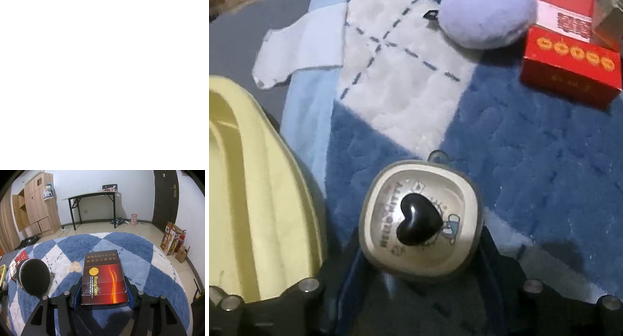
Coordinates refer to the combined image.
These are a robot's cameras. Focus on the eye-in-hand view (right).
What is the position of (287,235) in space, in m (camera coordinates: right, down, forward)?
(-0.050, 0.026, 0.095)

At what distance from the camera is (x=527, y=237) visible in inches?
4.40

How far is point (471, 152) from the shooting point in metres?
0.128

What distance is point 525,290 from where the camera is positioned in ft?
0.246

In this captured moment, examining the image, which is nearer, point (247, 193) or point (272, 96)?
point (247, 193)

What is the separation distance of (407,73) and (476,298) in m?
0.122

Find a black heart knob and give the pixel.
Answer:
(420, 224)

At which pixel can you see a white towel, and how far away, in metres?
(297, 55), 0.166 metres

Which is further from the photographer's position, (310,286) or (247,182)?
(247,182)

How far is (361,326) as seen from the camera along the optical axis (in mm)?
106

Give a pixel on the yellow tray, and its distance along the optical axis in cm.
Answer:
[244, 157], 10.7 cm

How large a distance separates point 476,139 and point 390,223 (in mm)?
63

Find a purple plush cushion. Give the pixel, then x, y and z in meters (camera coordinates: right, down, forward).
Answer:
(486, 11), at (0.036, -0.081, 0.120)

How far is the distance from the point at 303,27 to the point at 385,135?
123 mm

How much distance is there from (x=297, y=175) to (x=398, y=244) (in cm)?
5.3

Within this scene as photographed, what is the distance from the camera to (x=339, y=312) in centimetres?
7.1

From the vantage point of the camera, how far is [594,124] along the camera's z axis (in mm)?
124

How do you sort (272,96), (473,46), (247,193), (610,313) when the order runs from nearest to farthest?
(610,313), (247,193), (473,46), (272,96)

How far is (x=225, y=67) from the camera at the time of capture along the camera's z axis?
0.600 ft

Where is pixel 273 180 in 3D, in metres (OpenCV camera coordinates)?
(-0.060, 0.005, 0.104)

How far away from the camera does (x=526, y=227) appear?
11.3 cm
